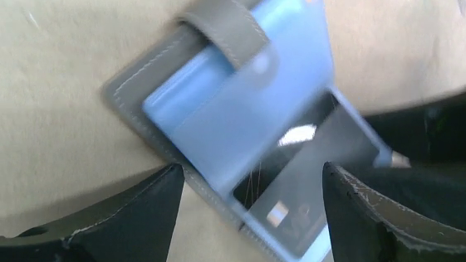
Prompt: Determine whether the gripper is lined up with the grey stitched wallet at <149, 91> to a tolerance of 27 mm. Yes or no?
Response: No

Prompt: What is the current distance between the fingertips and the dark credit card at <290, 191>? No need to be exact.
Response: roughly 43 mm

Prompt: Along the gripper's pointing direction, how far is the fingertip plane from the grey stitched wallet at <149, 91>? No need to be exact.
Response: 15 mm or so.

